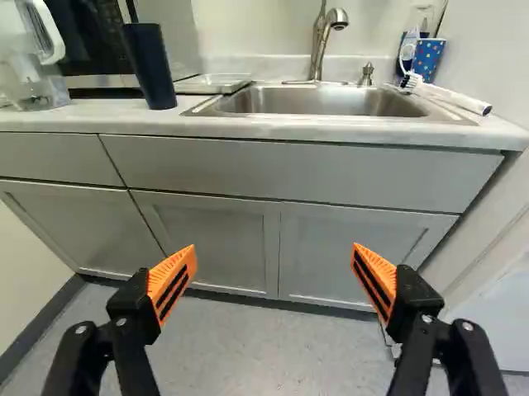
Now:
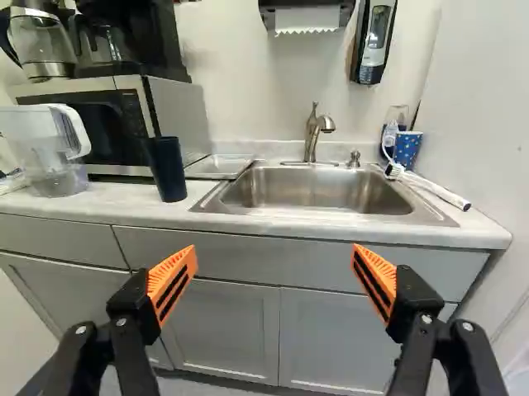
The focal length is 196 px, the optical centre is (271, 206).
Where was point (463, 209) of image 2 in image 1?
[482, 114]
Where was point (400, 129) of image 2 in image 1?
[422, 36]
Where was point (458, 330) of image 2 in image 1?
on the gripper
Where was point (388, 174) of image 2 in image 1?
[403, 86]
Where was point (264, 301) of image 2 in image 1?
[264, 217]
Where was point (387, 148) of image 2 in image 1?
[404, 61]
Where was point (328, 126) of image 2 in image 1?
[340, 19]
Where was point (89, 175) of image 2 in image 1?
[69, 90]
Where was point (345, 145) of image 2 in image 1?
[357, 60]
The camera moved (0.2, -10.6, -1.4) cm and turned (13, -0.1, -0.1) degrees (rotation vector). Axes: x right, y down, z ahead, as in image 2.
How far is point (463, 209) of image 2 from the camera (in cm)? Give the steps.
Match in image 1: (482, 114)
Lens distortion: too large to triangulate
Depth by eye ~ 43.9 cm
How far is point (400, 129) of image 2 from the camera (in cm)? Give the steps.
Match in image 1: (422, 36)
Lens distortion: too large to triangulate
Depth by eye ~ 74.1 cm
